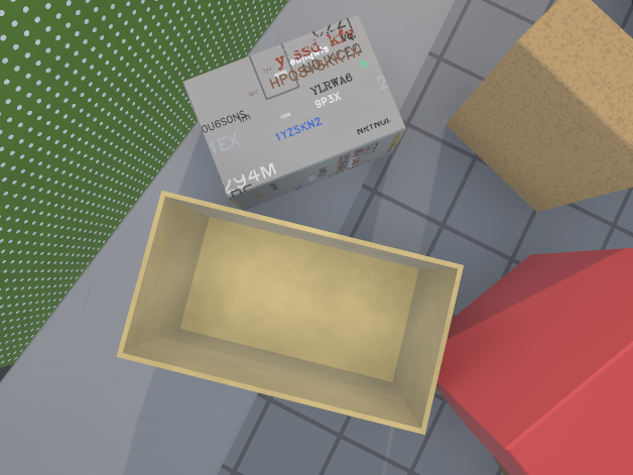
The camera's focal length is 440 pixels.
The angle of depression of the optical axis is 86 degrees.
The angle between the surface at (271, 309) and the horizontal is 0 degrees.
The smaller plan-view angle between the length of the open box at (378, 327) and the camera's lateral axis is 14 degrees.
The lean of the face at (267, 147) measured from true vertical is 90 degrees.
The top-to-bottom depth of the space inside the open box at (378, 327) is 3 inches.
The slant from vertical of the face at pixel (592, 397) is 90 degrees.
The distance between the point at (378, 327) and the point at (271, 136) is 6 inches.
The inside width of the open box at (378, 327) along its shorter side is 3 inches.
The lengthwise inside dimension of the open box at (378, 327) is 6 inches.
